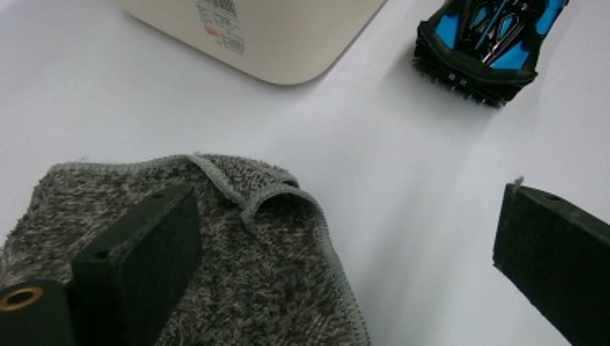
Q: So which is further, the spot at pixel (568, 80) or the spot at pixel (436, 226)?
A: the spot at pixel (568, 80)
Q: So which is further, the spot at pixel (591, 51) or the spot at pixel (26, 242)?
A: the spot at pixel (591, 51)
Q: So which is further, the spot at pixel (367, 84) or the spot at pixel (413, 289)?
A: the spot at pixel (367, 84)
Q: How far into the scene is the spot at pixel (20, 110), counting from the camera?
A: 220 mm
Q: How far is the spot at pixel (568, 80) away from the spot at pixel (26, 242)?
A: 304 mm
